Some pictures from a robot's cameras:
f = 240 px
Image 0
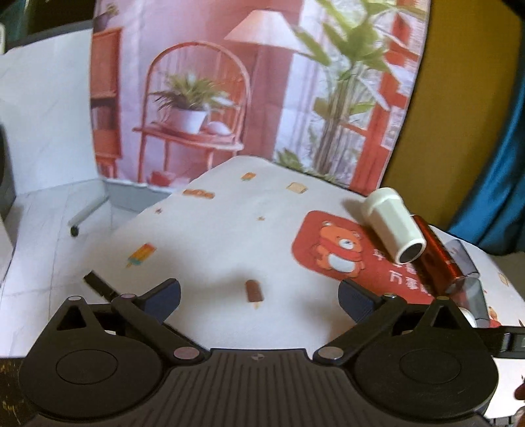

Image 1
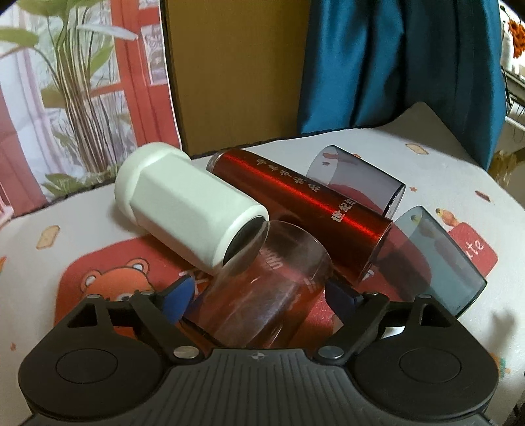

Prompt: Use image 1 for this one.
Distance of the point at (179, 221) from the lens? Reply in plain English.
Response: It's roughly 17.7 cm from the lens.

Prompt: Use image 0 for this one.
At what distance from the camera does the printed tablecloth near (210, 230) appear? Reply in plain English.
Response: Approximately 38.5 cm.

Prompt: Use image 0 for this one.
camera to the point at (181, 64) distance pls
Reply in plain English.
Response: It's 67.8 cm away.

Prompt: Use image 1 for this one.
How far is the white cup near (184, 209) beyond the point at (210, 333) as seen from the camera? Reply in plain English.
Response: About 6.3 cm.

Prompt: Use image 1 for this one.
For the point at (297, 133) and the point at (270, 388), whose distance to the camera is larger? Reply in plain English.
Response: The point at (297, 133).

